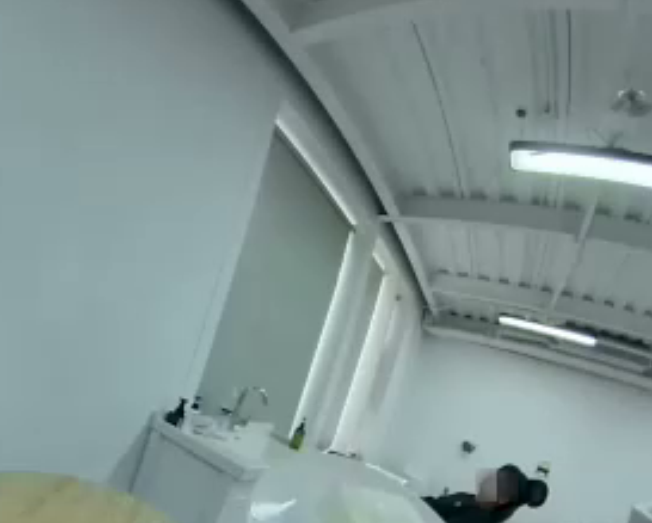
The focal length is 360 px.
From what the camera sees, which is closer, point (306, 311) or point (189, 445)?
point (189, 445)

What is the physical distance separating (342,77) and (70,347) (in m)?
2.190

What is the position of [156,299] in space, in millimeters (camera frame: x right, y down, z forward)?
(-616, 126, 1252)

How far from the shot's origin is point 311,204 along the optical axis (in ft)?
9.102

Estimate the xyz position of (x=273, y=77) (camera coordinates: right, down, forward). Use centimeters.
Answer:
(-21.4, -98.5, 195.8)

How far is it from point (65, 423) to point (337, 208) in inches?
106.09

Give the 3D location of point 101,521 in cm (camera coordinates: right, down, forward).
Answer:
(-39.2, 50.3, 48.0)

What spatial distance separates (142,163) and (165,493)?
4.123 feet

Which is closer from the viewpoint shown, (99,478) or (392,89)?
(99,478)

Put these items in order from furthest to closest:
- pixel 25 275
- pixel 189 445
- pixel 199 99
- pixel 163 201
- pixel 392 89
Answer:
pixel 392 89
pixel 199 99
pixel 163 201
pixel 189 445
pixel 25 275

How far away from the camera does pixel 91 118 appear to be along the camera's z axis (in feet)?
3.263

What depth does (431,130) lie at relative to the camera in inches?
106.61

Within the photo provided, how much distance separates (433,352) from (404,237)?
2519 millimetres

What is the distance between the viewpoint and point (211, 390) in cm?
180.1

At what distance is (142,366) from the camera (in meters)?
1.188

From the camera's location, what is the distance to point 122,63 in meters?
1.102

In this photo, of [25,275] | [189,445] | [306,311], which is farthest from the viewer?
[306,311]

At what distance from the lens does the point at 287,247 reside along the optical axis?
2457 millimetres

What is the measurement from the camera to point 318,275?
9.709 feet

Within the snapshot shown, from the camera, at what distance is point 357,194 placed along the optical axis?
3106mm

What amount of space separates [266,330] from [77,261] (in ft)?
4.796

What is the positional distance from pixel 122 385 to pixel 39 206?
27.81 inches

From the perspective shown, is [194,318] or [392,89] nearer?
[194,318]
